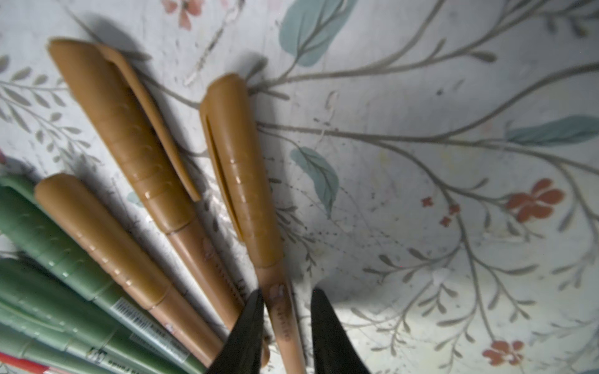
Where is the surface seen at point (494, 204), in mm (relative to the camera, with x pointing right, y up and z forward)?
(71, -7, 72)

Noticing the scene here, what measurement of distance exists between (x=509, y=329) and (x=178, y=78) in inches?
6.36

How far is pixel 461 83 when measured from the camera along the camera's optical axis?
2.37 inches

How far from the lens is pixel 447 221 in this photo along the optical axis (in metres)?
0.076

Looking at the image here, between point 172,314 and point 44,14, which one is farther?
point 172,314

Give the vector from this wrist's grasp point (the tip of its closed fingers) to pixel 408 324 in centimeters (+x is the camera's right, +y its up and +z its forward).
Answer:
(5.4, -1.0, 0.1)

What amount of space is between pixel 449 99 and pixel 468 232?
0.046 m

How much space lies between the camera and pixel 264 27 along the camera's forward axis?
0.059 metres

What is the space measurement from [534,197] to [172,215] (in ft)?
0.402

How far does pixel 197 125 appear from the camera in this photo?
0.071 m

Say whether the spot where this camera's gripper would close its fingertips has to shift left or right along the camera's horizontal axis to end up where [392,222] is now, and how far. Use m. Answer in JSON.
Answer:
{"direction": "right", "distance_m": 0.037}

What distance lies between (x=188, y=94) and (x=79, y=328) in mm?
116

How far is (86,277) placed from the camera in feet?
0.283

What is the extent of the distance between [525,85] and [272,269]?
0.092 metres

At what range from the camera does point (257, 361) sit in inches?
3.22

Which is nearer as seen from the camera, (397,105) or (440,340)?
(397,105)

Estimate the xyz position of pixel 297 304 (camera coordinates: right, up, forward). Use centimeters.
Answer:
(0.3, -5.2, 9.7)

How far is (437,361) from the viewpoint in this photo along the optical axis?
0.339 ft

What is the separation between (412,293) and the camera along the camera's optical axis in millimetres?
89

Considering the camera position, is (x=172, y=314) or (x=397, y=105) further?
(x=172, y=314)

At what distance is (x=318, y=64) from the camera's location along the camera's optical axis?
0.201 feet

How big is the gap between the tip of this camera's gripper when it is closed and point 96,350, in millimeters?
104

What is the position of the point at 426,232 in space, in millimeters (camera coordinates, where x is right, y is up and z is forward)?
(51, -17, 78)

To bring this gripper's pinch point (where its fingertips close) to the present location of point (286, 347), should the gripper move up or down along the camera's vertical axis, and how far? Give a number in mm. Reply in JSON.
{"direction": "down", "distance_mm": 17}

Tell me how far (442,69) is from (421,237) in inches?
2.11
